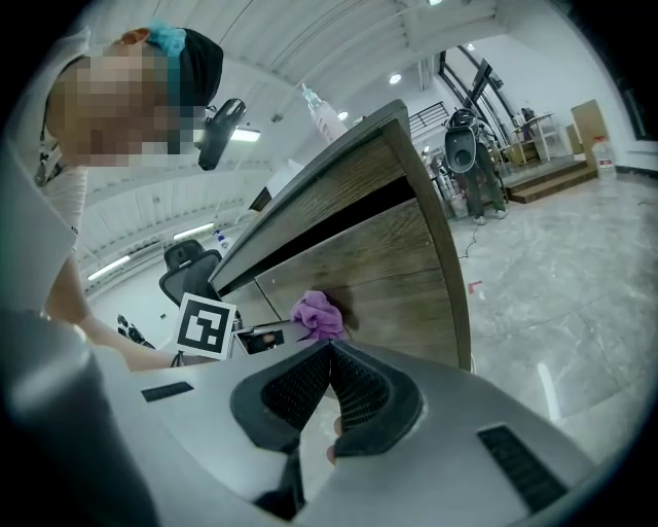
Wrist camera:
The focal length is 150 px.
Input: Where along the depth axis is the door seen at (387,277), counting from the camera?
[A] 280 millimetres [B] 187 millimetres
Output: B
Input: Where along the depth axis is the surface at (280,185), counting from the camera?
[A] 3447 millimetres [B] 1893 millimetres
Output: A
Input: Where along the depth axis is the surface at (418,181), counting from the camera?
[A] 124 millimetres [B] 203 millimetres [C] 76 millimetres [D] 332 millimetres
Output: A
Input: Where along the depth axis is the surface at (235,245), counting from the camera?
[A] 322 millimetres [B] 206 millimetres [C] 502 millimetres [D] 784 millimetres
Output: A
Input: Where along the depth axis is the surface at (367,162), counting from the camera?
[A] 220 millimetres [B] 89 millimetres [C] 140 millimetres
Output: C
